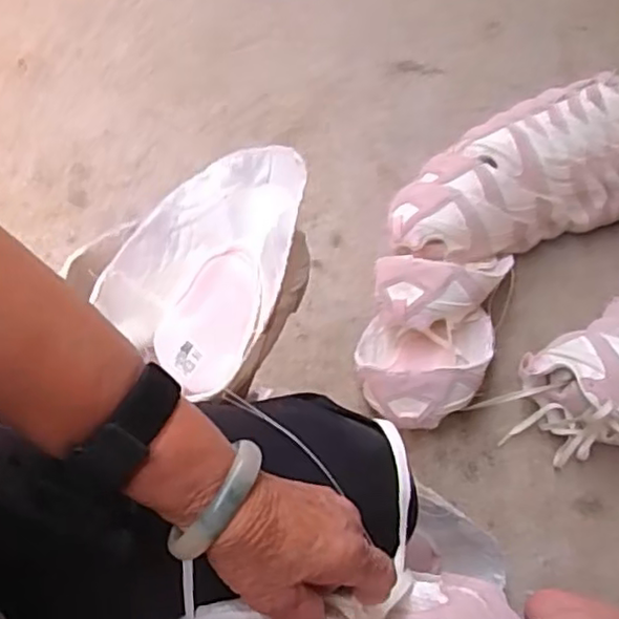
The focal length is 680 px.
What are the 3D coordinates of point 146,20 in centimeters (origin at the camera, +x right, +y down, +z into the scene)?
(-25.3, -43.4, 110.3)

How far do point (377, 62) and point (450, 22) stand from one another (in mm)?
139

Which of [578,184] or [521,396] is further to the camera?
[578,184]

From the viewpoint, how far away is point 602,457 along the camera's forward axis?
834mm

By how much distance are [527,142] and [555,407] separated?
12.89 inches

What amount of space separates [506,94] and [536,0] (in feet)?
0.664

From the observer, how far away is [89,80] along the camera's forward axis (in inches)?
41.33

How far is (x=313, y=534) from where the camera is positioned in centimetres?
31.5

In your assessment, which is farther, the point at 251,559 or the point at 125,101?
the point at 125,101

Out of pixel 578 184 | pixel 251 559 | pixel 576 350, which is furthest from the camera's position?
pixel 578 184

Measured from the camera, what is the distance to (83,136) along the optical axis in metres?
1.020

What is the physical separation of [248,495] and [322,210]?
2.315ft

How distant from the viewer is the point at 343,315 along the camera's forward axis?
905 millimetres

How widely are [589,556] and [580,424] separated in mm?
155

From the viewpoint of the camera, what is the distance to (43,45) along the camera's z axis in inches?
42.09

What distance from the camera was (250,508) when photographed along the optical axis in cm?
30.6

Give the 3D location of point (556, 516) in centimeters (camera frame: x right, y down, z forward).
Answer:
(29.0, 24.8, 79.6)

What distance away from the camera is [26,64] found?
1.055 m

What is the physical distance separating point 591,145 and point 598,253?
166 mm

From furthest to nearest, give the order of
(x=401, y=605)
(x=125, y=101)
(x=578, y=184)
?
1. (x=125, y=101)
2. (x=578, y=184)
3. (x=401, y=605)

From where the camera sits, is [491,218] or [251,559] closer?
[251,559]

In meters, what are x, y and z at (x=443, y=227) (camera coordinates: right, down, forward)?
(0.154, -0.090, 0.826)

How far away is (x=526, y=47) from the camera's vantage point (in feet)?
3.752
